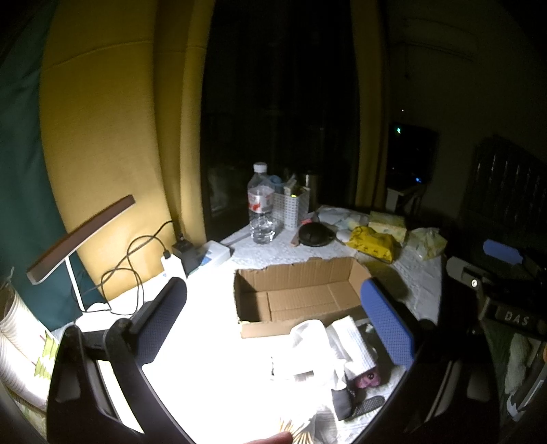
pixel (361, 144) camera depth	85.3 cm.
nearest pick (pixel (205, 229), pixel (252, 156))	Pixel (205, 229).
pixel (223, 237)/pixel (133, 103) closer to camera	Pixel (133, 103).
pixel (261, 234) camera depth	58.4 cm.
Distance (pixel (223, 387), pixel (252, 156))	68.4 cm.
